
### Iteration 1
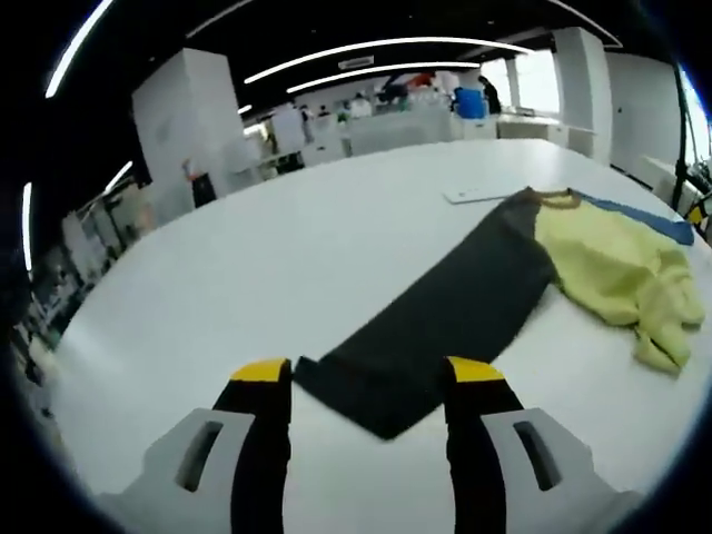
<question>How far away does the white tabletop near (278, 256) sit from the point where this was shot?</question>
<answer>35.8 cm</answer>
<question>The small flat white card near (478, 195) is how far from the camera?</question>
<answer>38.8 cm</answer>

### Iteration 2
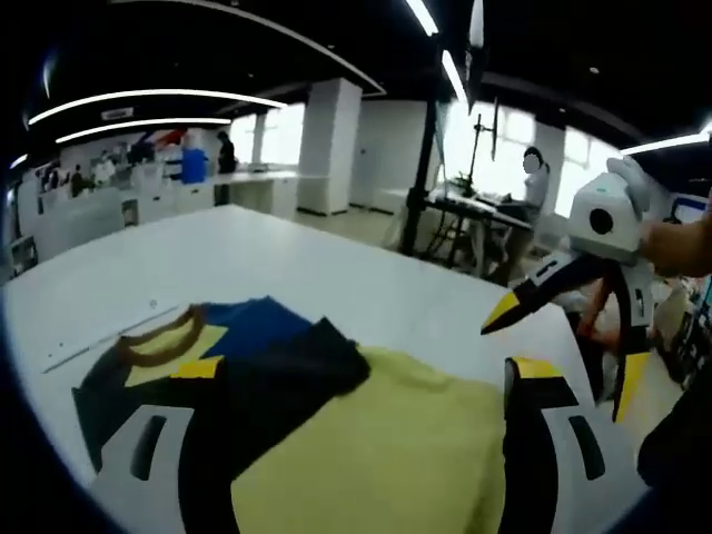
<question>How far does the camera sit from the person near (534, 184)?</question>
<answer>177.5 cm</answer>
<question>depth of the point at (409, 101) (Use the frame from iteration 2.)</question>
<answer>396.4 cm</answer>
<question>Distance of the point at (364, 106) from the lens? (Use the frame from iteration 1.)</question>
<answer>470.9 cm</answer>
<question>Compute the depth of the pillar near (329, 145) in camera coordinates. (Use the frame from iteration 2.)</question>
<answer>377.2 cm</answer>
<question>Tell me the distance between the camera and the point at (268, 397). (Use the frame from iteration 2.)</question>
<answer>17.1 cm</answer>
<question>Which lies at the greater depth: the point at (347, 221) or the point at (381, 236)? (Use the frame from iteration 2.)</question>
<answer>the point at (347, 221)</answer>
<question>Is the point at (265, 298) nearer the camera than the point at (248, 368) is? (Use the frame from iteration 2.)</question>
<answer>nope</answer>
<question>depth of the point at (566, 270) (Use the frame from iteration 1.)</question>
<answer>19.3 cm</answer>
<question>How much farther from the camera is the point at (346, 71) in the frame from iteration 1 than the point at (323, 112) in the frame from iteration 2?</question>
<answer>91.5 cm</answer>
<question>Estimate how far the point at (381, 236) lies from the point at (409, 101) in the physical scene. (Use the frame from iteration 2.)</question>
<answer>302.9 cm</answer>
